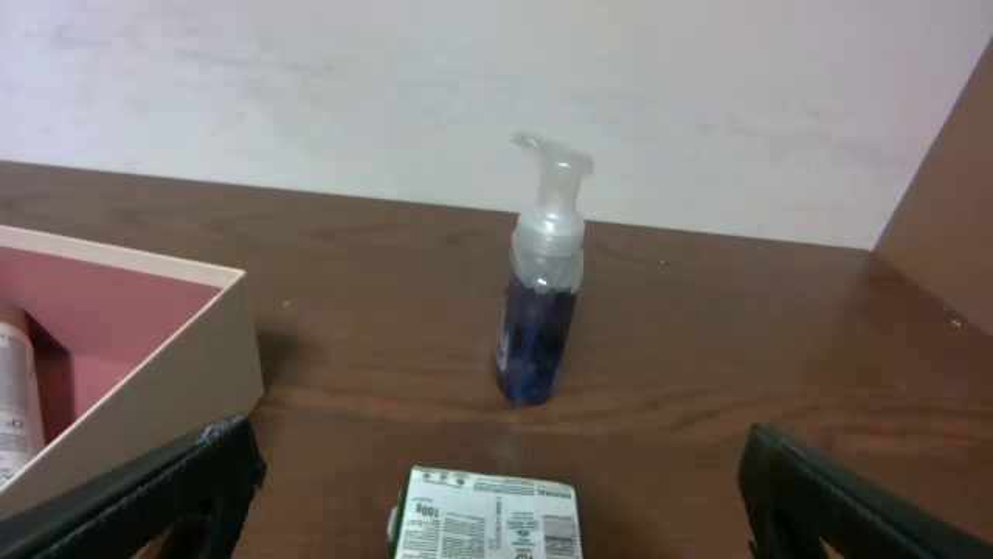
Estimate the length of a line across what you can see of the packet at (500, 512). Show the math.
Real span ≈ 8.7 cm
Edge pixels: (399, 512), (577, 512)
Apparent span = 577 − 399 = 178 px
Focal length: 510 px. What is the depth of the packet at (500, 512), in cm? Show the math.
Depth = focal length × real span / apparent span = 510 × 8.7 / 178 = 24.9 cm
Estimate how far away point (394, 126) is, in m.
0.560
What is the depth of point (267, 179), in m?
0.589
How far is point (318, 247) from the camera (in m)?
0.495
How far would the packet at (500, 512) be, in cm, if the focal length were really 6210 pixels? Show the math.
Depth = focal length × real span / apparent span = 6210 × 8.7 / 178 = 303.5 cm
